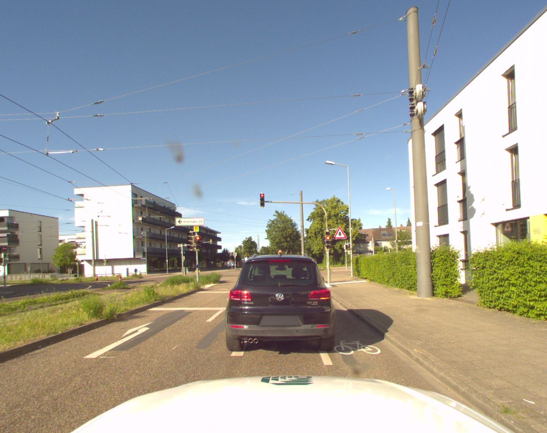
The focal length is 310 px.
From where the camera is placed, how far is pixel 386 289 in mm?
13252

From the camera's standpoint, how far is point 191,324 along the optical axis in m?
7.25

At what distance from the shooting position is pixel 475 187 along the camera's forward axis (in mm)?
13950

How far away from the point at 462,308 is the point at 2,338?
1044cm

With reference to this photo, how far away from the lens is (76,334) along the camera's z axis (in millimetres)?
6506

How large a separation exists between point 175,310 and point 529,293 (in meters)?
9.38

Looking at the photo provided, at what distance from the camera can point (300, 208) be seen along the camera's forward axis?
52.4 meters

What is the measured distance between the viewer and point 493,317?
6435mm

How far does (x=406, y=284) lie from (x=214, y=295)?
27.8 feet

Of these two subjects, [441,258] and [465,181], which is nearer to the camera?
[441,258]

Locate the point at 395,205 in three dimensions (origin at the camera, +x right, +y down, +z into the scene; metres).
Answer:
(12.27, -1.04, 31.44)

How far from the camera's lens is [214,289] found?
55.4ft

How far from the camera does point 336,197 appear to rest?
169ft

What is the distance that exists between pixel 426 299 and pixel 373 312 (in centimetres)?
294

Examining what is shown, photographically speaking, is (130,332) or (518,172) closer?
(130,332)

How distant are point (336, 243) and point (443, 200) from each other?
3227 cm

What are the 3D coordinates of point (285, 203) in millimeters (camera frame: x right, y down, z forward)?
(768, -785, 20064)

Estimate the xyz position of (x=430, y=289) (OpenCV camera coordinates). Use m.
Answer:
(5.35, 2.46, 10.27)

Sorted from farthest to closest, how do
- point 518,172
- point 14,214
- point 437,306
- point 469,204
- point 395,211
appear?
1. point 14,214
2. point 395,211
3. point 469,204
4. point 518,172
5. point 437,306

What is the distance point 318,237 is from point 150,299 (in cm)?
3949

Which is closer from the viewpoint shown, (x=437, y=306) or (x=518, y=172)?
(x=437, y=306)

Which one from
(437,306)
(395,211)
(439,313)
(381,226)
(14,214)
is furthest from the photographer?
(381,226)

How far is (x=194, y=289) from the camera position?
1602 centimetres
